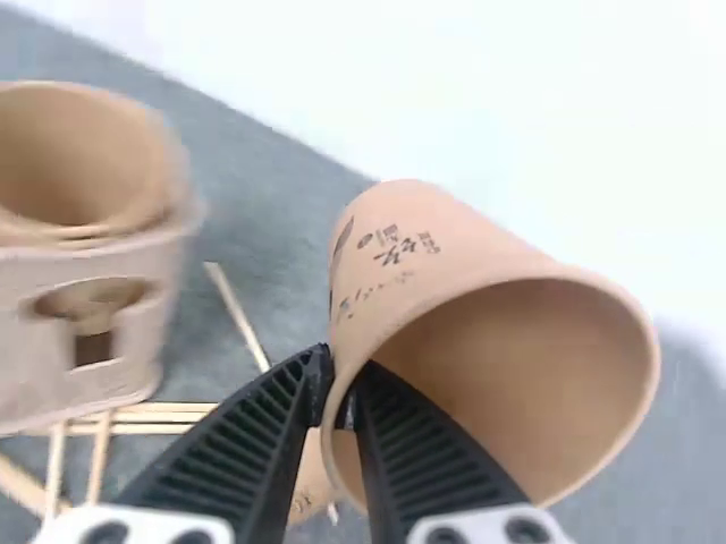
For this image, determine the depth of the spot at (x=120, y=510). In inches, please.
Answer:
Depth: 2.9 inches.
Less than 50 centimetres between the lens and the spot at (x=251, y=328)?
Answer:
Yes.
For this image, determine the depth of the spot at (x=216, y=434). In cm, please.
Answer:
About 9.5 centimetres from the camera.
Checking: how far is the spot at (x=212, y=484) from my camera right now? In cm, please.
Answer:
It's 8.5 centimetres away.
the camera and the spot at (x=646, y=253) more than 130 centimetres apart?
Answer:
No.
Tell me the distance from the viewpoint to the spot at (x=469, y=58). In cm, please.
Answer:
Approximately 40.7 centimetres.
